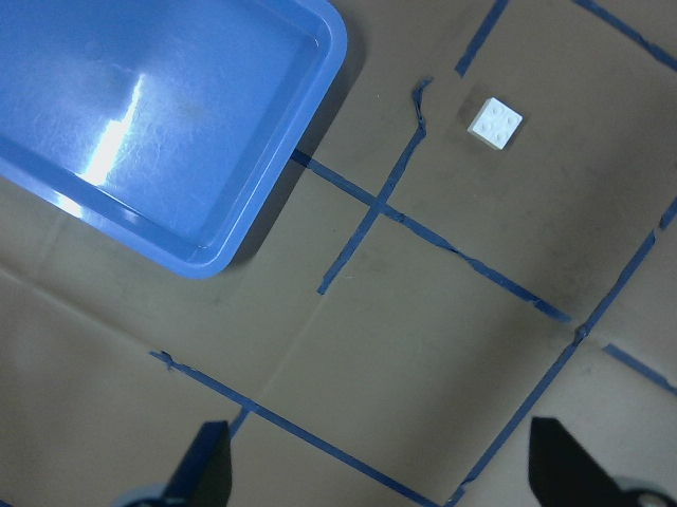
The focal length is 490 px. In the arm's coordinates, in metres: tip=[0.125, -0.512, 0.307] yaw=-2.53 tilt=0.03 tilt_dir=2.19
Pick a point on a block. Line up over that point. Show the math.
Block: pixel (497, 121)
Where the gripper would land: (353, 268)
Gap right in the picture ≈ 0.126 m
Gap up in the picture ≈ 0.130 m
Picture right, in the arm's axes = (cos(yaw), sin(yaw)) = (cos(-2.53), sin(-2.53)) = (-0.819, -0.574)
Picture up, in the arm's axes = (-sin(yaw), cos(yaw)) = (0.574, -0.819)
Move = gap right × picture right + gap up × picture up = 0.126 × (-0.819, -0.574) + 0.130 × (0.574, -0.819) = (-0.029, -0.179) m
Goal = tip + move = (0.125, -0.512) + (-0.029, -0.179) = (0.096, -0.691) m
Length of the move = √((-0.029)² + (-0.179)²) = 0.181 m
Lined up before the move (within 0.02 m)? 0.181 ≥ 0.02, so no
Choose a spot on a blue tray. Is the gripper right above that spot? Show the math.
Blue tray: pixel (156, 116)
Where the gripper would land: (353, 268)
Gap right in the picture ≈ -0.176 m
Gap up in the picture ≈ 0.145 m
Picture right, in the arm's axes = (cos(yaw), sin(yaw)) = (cos(-2.53), sin(-2.53)) = (-0.819, -0.574)
Picture up, in the arm's axes = (-sin(yaw), cos(yaw)) = (0.574, -0.819)
Move = gap right × picture right + gap up × picture up = -0.176 × (-0.819, -0.574) + 0.145 × (0.574, -0.819) = (0.227, -0.018) m
Goal = tip + move = (0.125, -0.512) + (0.227, -0.018) = (0.352, -0.530) m
Length of the move = √(0.227² + (-0.018)²) = 0.228 m
Lined up (within 0.02 m)? 0.228 ≥ 0.02, so no
